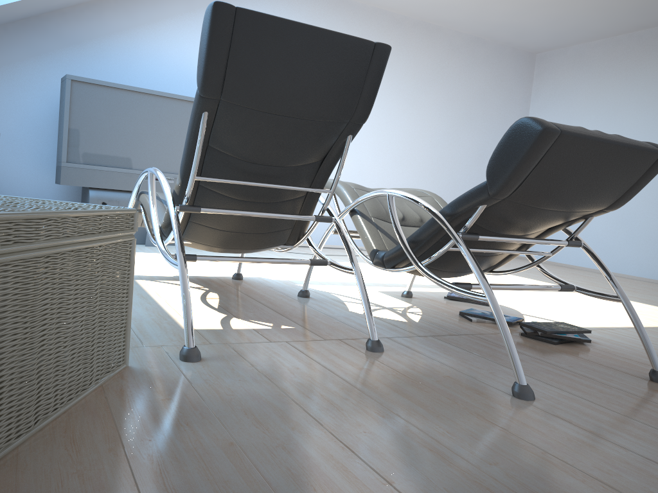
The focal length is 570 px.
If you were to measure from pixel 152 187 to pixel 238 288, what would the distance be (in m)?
1.00

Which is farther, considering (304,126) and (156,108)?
(156,108)

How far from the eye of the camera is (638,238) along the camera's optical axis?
668 centimetres

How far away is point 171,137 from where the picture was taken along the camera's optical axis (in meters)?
5.46

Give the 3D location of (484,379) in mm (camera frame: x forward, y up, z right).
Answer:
(2081, -485, 569)

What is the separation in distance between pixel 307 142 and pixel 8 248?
1454mm

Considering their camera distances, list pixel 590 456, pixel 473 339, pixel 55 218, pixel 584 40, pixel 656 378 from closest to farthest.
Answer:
pixel 55 218, pixel 590 456, pixel 656 378, pixel 473 339, pixel 584 40

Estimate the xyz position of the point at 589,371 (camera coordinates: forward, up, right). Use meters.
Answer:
(2.32, -0.51, 1.06)

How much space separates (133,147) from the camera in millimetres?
5281

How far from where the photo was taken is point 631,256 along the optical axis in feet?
22.1

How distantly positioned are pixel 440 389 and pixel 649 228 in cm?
576

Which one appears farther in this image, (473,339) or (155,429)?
(473,339)

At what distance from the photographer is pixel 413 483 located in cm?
124

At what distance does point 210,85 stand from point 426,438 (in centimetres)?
141

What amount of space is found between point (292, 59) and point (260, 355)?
1.12 m

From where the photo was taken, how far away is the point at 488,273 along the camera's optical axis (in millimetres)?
3034

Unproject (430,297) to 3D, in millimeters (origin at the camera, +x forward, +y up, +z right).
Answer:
(3863, -346, 690)

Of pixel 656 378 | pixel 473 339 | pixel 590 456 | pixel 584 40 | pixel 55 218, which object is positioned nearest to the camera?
pixel 55 218

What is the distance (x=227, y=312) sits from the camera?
2.77 m

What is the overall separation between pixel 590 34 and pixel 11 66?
651cm

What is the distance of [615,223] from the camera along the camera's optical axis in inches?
273

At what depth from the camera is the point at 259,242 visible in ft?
9.02

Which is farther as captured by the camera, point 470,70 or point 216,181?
point 470,70
